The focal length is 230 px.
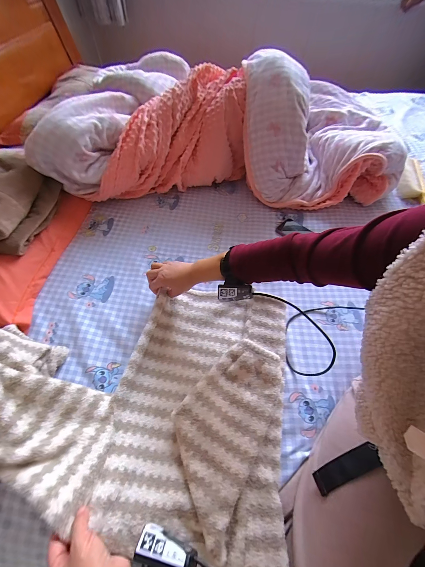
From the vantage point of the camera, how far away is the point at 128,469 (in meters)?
0.39

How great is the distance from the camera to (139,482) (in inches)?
15.14

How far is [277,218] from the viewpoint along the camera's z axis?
0.82m

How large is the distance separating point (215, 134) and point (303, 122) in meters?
0.28

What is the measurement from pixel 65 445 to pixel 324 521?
425 millimetres

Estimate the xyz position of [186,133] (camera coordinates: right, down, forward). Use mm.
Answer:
(-89, -508, 783)

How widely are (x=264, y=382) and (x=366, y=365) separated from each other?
241mm

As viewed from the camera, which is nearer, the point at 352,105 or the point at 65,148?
the point at 65,148

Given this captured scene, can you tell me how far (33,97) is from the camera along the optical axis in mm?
1288

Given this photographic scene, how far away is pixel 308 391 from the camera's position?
1.660 ft

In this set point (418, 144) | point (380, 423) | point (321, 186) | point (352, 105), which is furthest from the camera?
point (418, 144)

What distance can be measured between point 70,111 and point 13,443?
81.1cm

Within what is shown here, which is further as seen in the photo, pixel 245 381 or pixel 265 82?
pixel 265 82

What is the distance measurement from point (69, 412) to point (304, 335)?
525 millimetres

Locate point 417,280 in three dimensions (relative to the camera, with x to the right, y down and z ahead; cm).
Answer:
(18.6, -0.2, 21.0)

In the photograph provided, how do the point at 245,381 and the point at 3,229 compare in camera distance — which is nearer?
the point at 245,381

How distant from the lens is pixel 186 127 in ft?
2.57

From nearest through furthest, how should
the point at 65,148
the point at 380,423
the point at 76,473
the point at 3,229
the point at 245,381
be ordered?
the point at 380,423, the point at 76,473, the point at 245,381, the point at 3,229, the point at 65,148

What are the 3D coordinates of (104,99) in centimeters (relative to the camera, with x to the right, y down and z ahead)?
(-35.3, -60.1, 75.7)

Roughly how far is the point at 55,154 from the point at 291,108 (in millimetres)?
701

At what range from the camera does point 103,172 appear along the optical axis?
2.405ft

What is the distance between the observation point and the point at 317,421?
48.5 centimetres

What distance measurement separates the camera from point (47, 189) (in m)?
0.70
